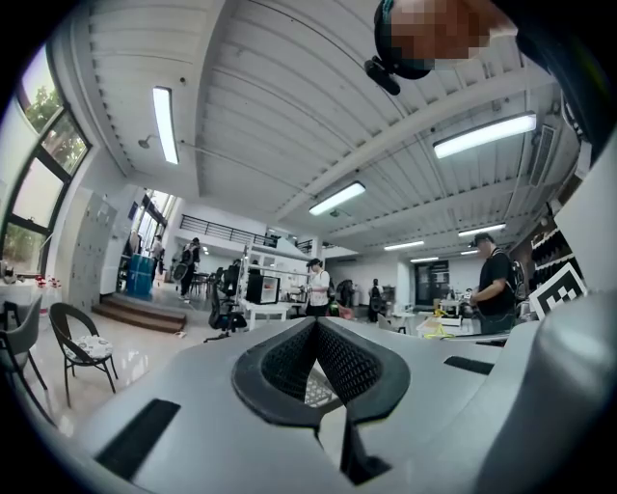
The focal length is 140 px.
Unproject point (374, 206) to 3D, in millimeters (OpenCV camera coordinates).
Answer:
(1341, -852, 2919)

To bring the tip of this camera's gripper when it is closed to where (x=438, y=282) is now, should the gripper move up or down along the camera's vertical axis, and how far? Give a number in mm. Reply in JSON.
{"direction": "down", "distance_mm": 1531}

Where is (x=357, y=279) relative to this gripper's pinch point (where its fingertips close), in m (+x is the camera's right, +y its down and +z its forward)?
(1.889, 1.306, 5.752)

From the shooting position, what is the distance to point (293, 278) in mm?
5994

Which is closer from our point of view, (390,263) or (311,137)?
(311,137)

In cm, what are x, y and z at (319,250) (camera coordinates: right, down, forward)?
(23.6, 10.7, 432.6)

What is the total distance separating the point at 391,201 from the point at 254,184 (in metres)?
2.680

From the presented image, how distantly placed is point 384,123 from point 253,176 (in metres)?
2.111

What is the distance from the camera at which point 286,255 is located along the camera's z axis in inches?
135.26

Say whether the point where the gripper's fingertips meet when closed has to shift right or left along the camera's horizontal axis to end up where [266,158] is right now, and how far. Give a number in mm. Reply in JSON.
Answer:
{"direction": "left", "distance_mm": 673}

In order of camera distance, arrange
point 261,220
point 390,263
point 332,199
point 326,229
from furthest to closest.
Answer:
point 390,263
point 326,229
point 261,220
point 332,199

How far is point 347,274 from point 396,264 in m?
2.052

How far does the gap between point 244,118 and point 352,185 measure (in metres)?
1.586

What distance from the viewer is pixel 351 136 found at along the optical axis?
146.6cm

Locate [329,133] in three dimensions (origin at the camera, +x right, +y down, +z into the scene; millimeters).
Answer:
(206, -1335, 1461)

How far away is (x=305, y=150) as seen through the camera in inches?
68.33

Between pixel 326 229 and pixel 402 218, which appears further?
pixel 326 229

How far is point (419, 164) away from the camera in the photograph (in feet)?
5.399

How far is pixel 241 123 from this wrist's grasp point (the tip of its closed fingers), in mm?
2118

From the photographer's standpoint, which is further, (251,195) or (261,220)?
(261,220)

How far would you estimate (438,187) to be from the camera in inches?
77.51

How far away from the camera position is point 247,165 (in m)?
2.036

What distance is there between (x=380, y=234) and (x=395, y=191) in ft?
7.049

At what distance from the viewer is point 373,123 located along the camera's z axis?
1253mm

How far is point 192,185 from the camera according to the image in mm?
2484

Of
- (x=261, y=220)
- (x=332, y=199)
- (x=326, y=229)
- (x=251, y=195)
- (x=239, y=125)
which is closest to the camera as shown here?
(x=239, y=125)

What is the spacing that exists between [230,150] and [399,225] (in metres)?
4.009
